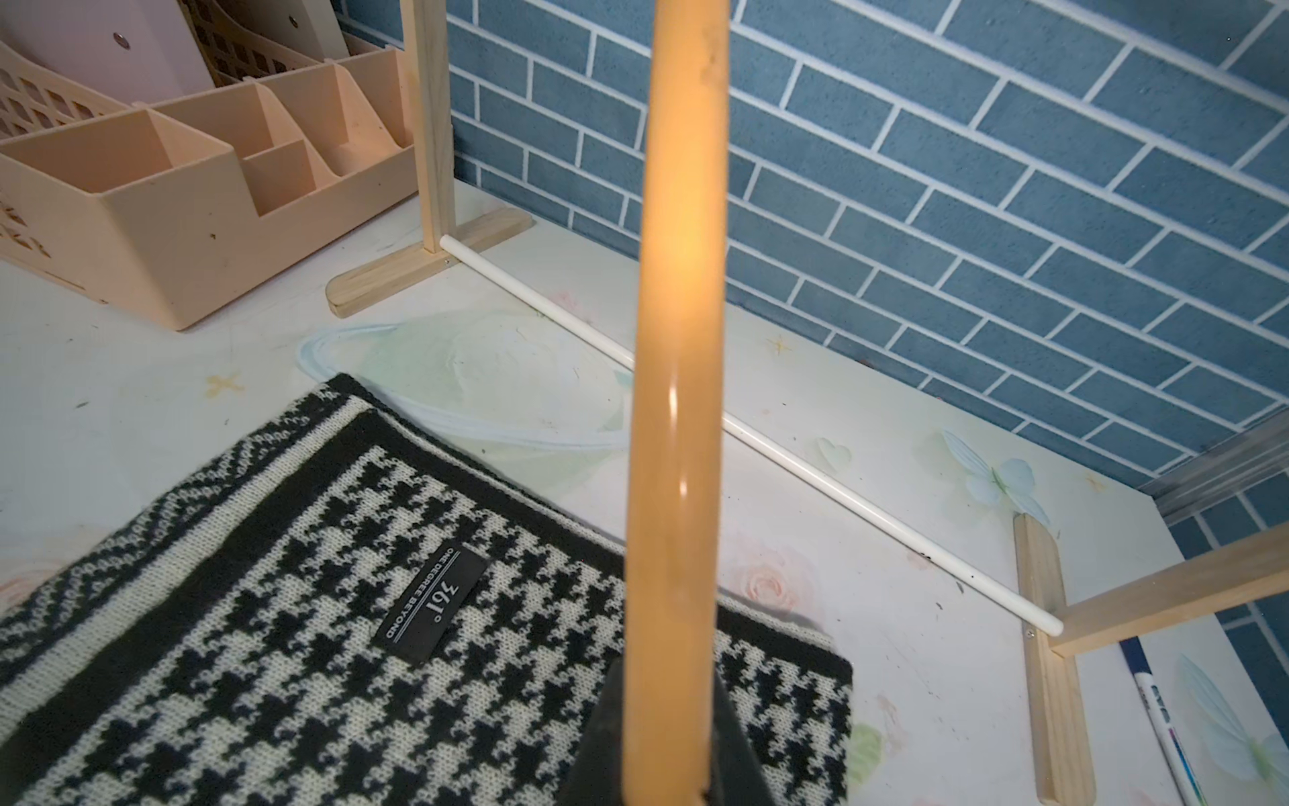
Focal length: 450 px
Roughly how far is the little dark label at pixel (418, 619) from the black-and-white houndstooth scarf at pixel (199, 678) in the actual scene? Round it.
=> Approximately 3 inches.
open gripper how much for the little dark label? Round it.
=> Around 1 inch, I'd say.
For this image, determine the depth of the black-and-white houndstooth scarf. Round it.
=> The camera is 8 inches from the black-and-white houndstooth scarf.
